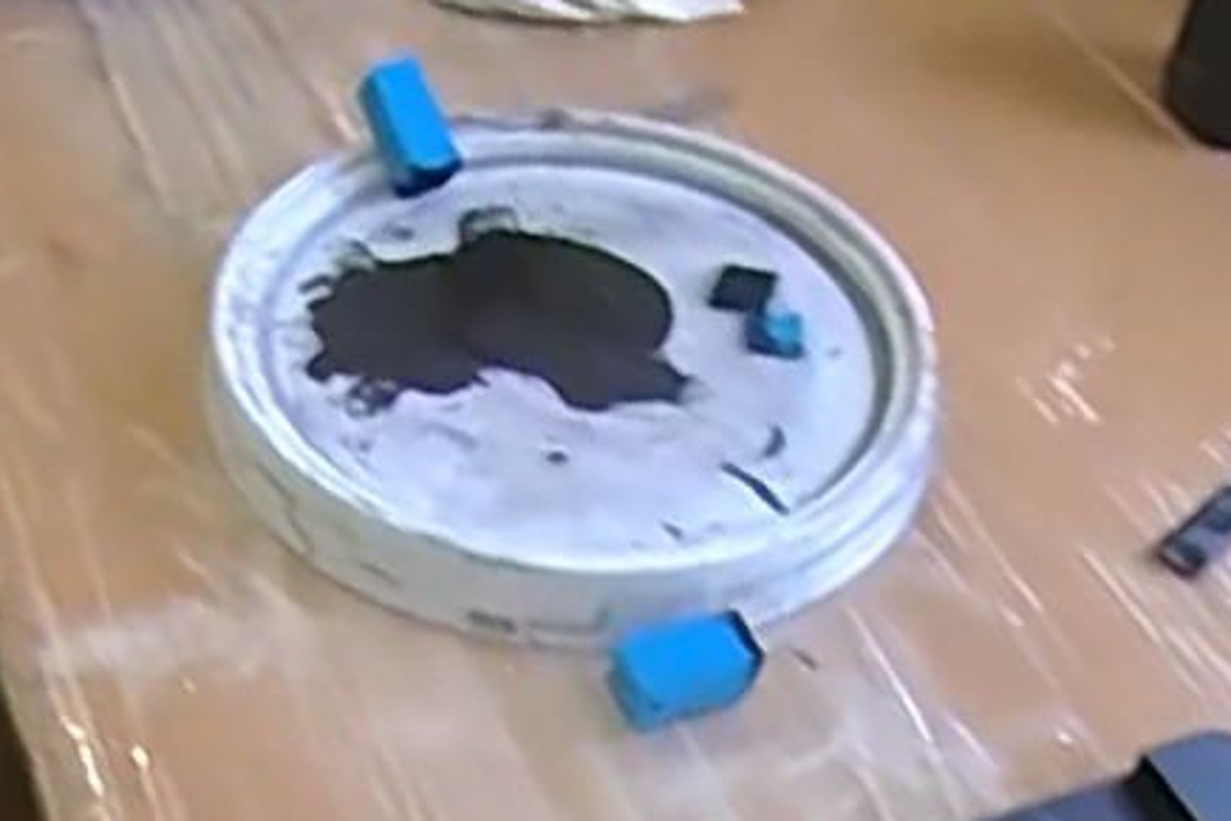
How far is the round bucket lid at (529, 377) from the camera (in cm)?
74.5
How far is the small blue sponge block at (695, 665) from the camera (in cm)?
63.4
